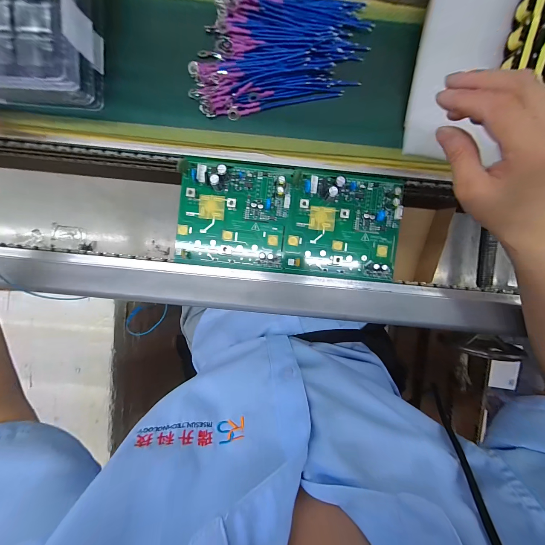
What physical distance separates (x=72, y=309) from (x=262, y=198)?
0.495 metres

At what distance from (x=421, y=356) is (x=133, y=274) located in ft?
2.092

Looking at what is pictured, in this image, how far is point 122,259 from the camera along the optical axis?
28.4 centimetres

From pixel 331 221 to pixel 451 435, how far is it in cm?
24.4

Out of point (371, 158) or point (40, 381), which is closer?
point (371, 158)

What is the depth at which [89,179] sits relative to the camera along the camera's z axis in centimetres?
39.1

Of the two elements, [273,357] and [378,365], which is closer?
[273,357]

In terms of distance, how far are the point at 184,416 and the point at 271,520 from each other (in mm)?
103

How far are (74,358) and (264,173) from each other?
57.3cm

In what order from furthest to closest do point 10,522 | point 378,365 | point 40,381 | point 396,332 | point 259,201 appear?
1. point 396,332
2. point 40,381
3. point 378,365
4. point 259,201
5. point 10,522

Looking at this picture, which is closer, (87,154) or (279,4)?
(279,4)

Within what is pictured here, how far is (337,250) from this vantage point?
0.286 metres

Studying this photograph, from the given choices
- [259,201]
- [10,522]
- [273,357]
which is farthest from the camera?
[259,201]

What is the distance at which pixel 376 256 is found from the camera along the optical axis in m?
0.286

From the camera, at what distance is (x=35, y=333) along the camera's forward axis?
1.722 ft

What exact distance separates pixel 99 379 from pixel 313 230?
0.561 meters

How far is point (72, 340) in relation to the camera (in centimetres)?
52.2

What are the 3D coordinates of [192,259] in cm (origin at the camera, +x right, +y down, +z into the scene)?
(-9.4, -1.5, 28.5)

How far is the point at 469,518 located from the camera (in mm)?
164

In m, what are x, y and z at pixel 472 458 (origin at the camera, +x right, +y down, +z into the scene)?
(0.168, 0.156, 0.202)

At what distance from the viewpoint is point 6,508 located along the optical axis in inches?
6.10

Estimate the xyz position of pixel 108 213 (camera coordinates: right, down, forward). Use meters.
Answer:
(-0.278, -0.100, 0.407)

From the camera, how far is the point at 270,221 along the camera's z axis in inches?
11.23
